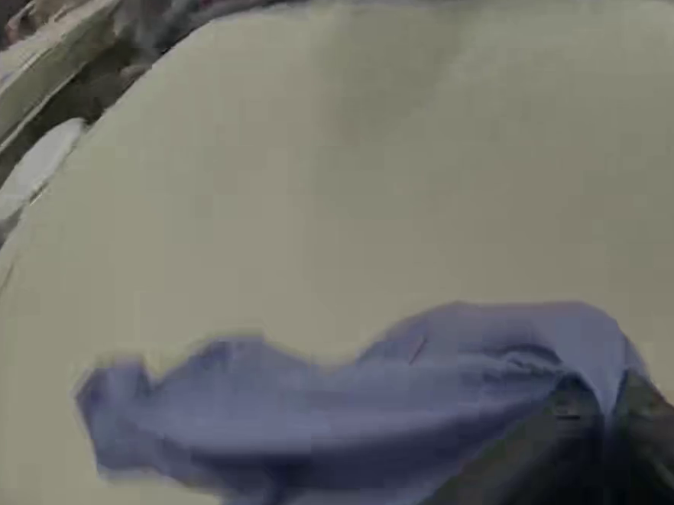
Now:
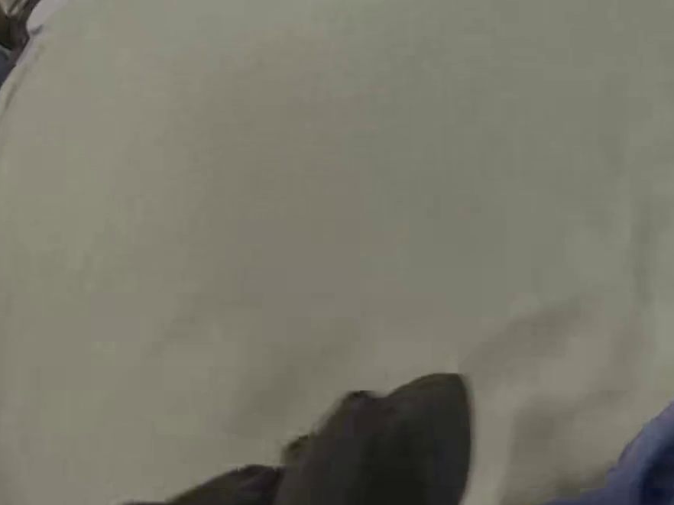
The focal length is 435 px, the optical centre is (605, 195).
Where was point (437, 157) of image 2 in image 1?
hidden
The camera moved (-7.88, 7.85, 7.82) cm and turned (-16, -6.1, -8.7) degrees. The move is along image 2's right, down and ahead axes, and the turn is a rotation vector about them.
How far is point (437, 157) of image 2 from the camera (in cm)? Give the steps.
Match in image 1: hidden, so can't triangulate
Depth ≈ 17.4 cm
